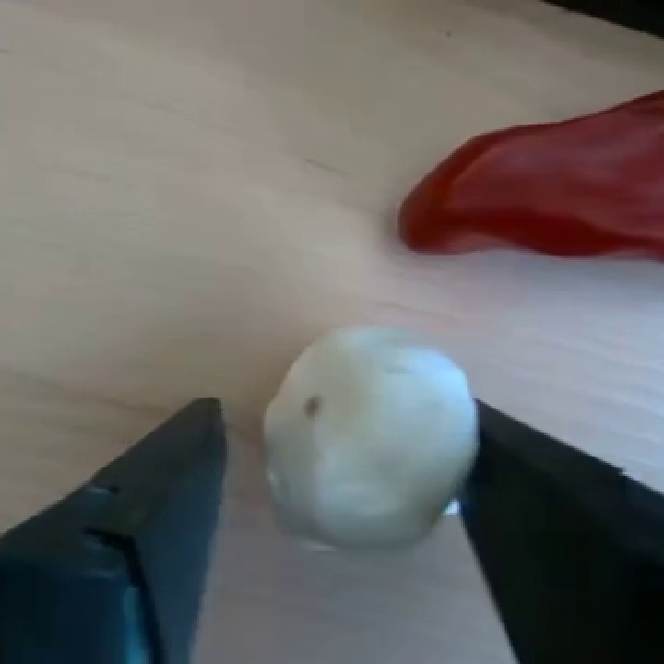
Prompt: In the camera frame, which vertical direction should the end effector take to reach the dark red chili: down or up?
Response: up

Prompt: Determine whether the gripper fingers lie to the left or right of the dark red chili in image coordinates.
Response: left

Prompt: Measured directly from the gripper's fingertips, is the whitish garlic bulb more than 1.3 centimeters away? Return a boolean.
Response: true

